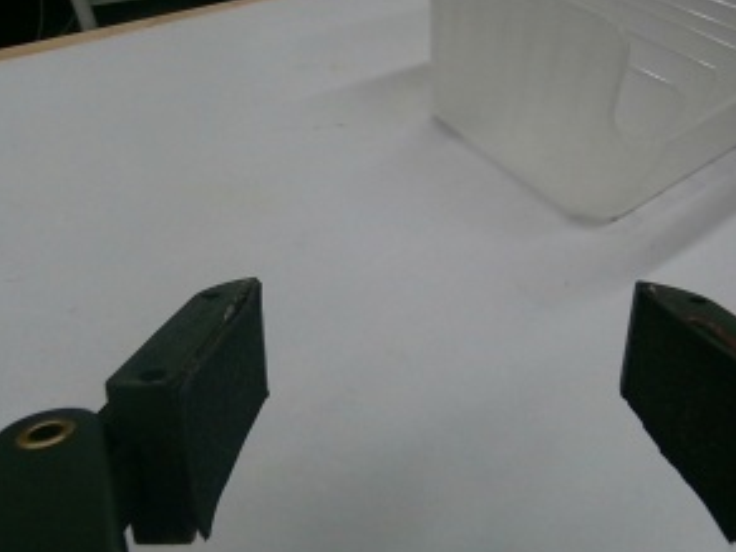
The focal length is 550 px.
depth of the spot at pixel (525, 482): 17.0 centimetres
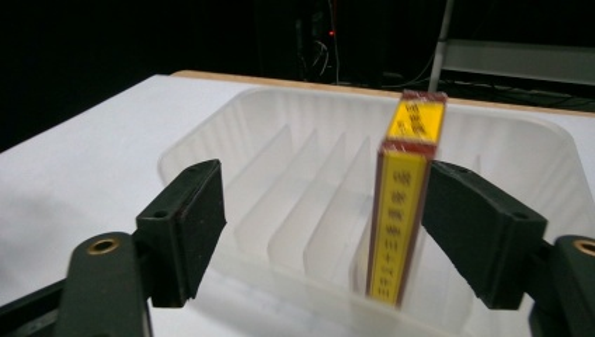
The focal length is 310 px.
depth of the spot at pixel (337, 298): 16.3 centimetres
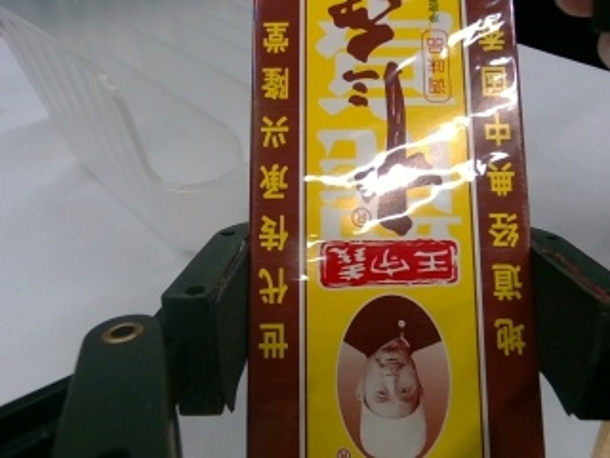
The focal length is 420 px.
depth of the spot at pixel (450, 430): 7.5 centimetres
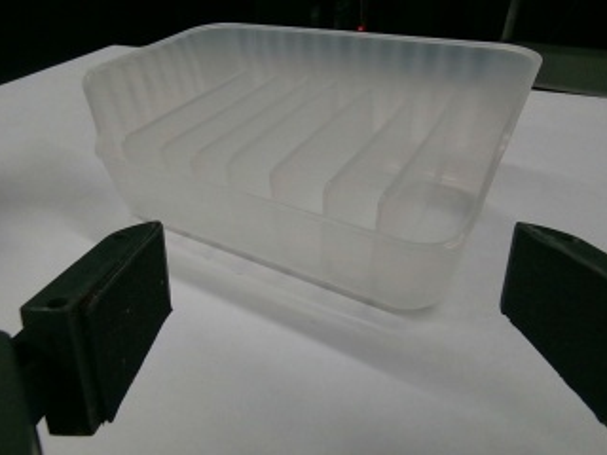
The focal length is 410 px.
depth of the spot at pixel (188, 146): 23.4 centimetres
